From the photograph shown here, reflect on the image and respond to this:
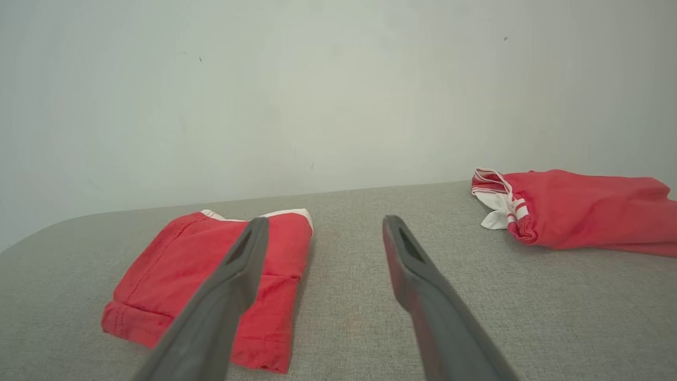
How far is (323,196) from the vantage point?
0.467 m

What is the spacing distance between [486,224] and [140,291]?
35.2cm

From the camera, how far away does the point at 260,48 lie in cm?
56.8

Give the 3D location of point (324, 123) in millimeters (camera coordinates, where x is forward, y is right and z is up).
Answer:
(610, -29, 140)

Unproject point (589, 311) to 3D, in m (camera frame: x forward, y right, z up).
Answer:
(0.211, 0.198, -0.094)

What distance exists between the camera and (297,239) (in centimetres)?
27.7

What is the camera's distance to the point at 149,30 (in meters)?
0.575

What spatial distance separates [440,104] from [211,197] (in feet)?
1.841

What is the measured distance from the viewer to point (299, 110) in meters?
0.605

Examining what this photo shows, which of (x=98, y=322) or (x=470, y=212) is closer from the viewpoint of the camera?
(x=98, y=322)

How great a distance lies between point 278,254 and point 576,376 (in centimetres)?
23.6

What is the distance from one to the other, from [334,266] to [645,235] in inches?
11.72

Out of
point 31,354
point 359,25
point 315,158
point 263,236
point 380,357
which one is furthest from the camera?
point 315,158

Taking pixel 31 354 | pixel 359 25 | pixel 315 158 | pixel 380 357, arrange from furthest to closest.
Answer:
pixel 315 158, pixel 359 25, pixel 31 354, pixel 380 357

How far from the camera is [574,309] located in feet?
0.702

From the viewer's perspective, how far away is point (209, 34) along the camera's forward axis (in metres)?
0.567

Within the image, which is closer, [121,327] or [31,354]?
[121,327]

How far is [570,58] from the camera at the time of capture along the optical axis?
0.524m

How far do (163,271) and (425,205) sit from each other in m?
0.317

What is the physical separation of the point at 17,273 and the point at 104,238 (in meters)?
0.116

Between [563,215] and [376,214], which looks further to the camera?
[376,214]

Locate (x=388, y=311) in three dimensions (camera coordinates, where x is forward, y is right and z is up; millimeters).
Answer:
(232, 43, -102)

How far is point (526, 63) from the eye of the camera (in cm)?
53.5
